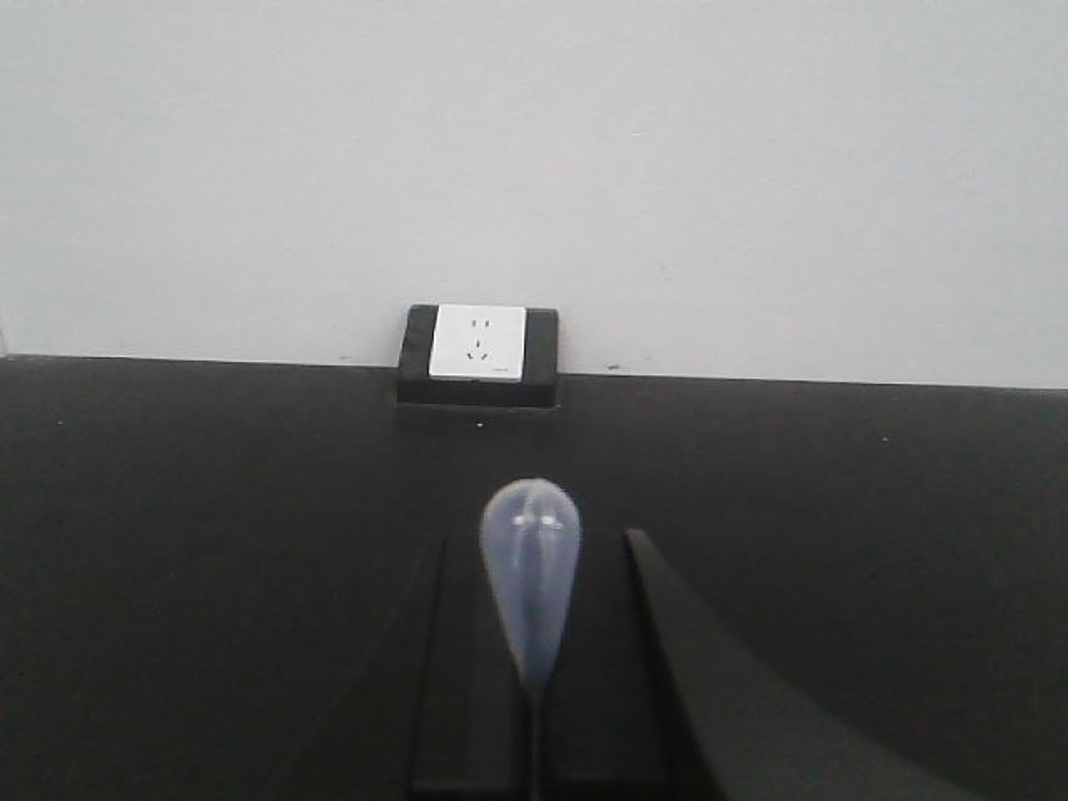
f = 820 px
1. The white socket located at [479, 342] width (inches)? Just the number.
3
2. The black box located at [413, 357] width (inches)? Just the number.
6
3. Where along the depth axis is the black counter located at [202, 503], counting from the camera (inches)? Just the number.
23
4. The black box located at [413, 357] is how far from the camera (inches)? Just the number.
30
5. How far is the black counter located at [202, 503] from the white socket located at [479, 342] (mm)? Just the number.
290
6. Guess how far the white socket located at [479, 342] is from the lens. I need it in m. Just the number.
0.78
